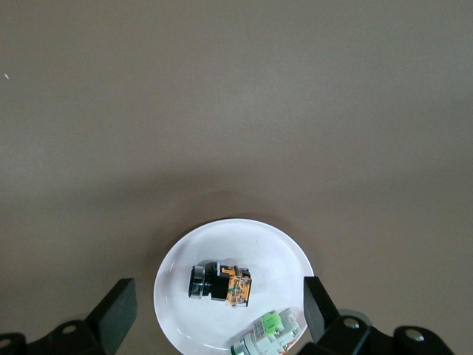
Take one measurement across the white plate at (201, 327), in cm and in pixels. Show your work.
Actual size ≈ 18.2 cm
Edge pixels: (154, 308), (308, 261)
Apparent size = √((308 − 154)² + (308 − 261)²) = 161 px
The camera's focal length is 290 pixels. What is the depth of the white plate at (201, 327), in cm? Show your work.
Depth = focal length × actual size ÷ apparent size = 290 × 18.2 ÷ 161 = 32.8 cm
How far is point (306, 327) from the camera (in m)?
0.338
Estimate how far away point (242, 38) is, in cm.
30.3
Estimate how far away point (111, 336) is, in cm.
12.0
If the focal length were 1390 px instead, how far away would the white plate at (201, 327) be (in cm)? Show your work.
Depth = focal length × actual size ÷ apparent size = 1390 × 18.2 ÷ 161 = 157.1 cm
